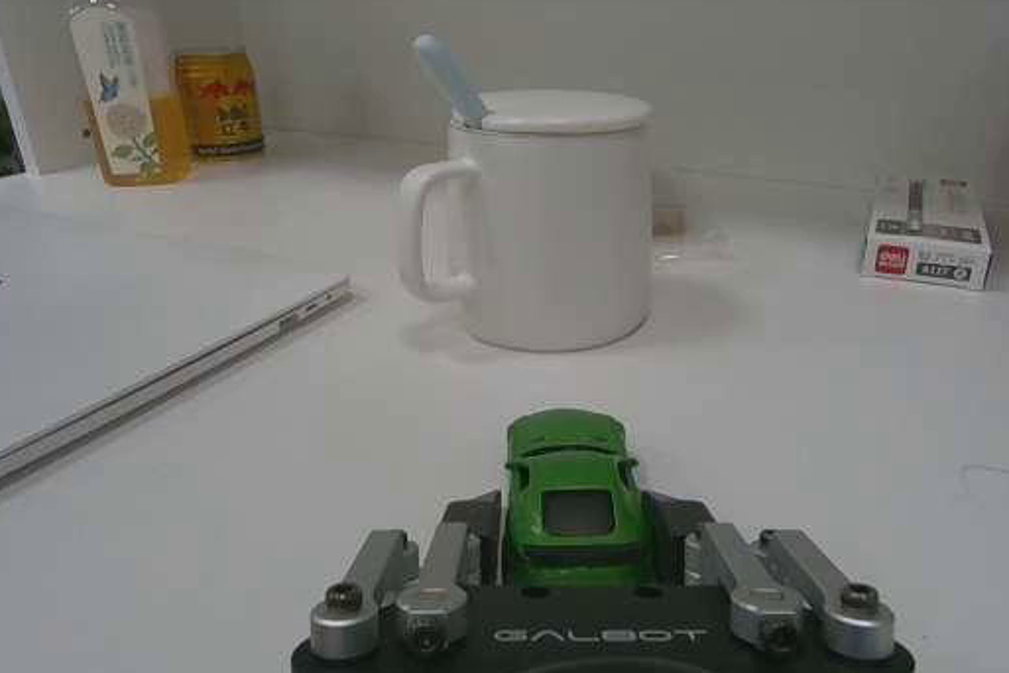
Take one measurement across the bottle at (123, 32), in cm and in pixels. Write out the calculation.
Physical size ~ 6.0 cm
Edge pixels: (74, 43), (160, 24)
Size in pixels = sqrt((160 - 74)**2 + (43 - 24)**2) = 88 px
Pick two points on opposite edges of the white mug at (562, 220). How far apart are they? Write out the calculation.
Physical size ~ 10.5 cm
Edge pixels: (400, 220), (650, 220)
Size in pixels = 650 - 400 = 250 px
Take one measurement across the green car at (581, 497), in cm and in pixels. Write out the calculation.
Physical size ~ 3.4 cm
Edge pixels: (508, 497), (640, 497)
Size in pixels = 640 - 508 = 132 px
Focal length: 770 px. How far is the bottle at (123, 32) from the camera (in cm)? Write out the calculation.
Distance = focal length * physical size / size in pixels = 770 * 6.0 / 88 = 52.5 cm
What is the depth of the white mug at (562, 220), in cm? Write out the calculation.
Distance = focal length * physical size / size in pixels = 770 * 10.5 / 250 = 32.3 cm
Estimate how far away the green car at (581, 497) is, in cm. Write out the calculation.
Distance = focal length * physical size / size in pixels = 770 * 3.4 / 132 = 19.8 cm
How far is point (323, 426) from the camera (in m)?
0.276
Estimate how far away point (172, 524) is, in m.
0.227
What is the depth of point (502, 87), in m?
0.667
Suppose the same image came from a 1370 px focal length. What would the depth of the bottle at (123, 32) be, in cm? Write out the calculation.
Distance = focal length * physical size / size in pixels = 1370 * 6.0 / 88 = 93.4 cm
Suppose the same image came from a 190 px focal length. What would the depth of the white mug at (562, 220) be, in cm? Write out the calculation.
Distance = focal length * physical size / size in pixels = 190 * 10.5 / 250 = 8.0 cm
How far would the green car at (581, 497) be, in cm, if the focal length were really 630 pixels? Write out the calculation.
Distance = focal length * physical size / size in pixels = 630 * 3.4 / 132 = 16.2 cm
